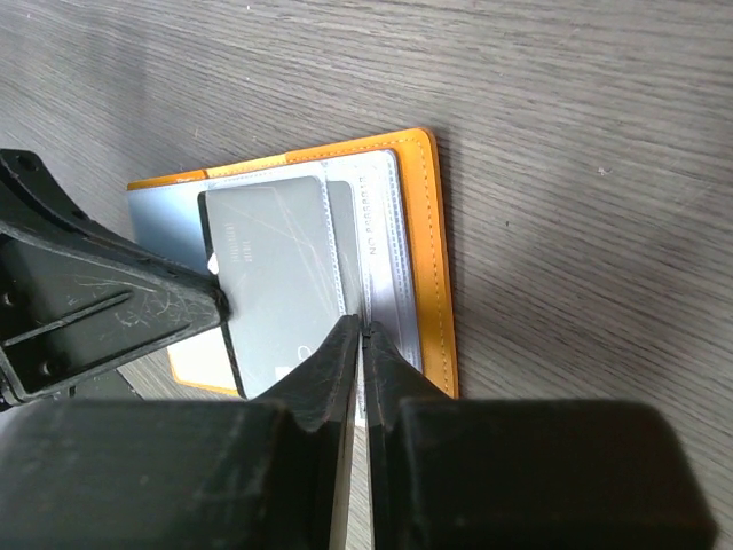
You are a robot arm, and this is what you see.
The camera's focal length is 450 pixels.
Input: Guess how far the flat tan-orange bifold card holder at (x=430, y=229) is from the lens. Give it in cm. Number only.
Output: 13.6
Input: Estimate how far from the lens the grey plastic card at (x=281, y=269) is. Give it in cm. Number only.
Output: 16.2
Input: Say which is more distant from the camera: the spot at (x=181, y=249) or the spot at (x=617, y=150).
Output: spot at (x=181, y=249)
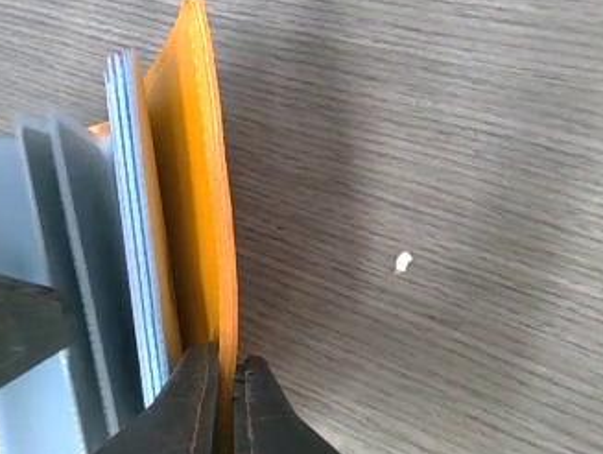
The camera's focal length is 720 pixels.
Input: Guess how far the spot at (x=6, y=19) is from the lens. Give it in cm. Number only.
Output: 23.4
Input: Estimate how far from the lens the orange cover at (x=205, y=192) is. Give it in cm. Number only.
Output: 13.4
Input: Say which is more distant from the camera: the spot at (x=174, y=379) or the spot at (x=325, y=85).
Output: spot at (x=325, y=85)
